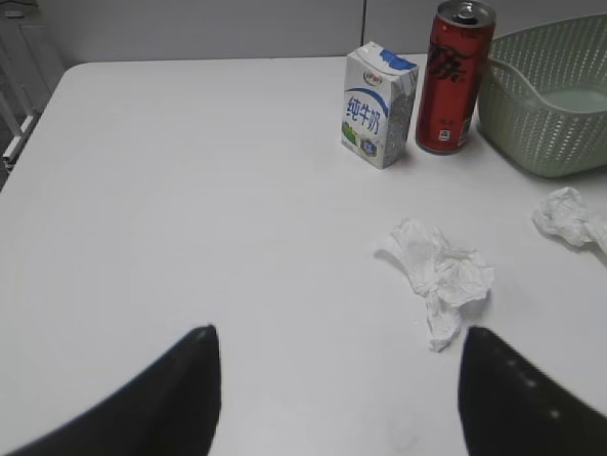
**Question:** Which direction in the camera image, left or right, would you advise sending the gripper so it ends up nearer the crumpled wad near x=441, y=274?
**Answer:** right

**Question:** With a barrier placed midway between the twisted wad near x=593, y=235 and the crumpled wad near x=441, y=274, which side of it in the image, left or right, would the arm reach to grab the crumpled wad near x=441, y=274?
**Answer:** left

